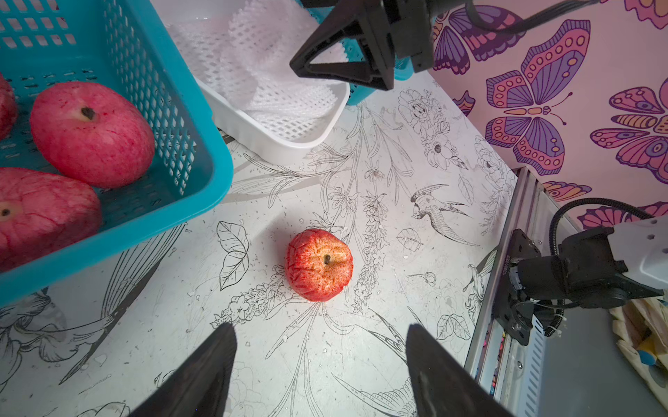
If paint floods the photo upward from the bottom, does the round bare apple at [318, 258] stay clear of it longer than the red apple at [91, 132]?
No
Is it false that the red apple at [91, 132] sits right of the photo's centre?
Yes
If you pull the red apple at [91, 132] toward the centre of the photo, on which side of it are you, right or left?
Right
Should someone behind the camera, looking the same way, grab the teal basket at [101, 41] with their left or right hand if they want to reach across their body?
Right
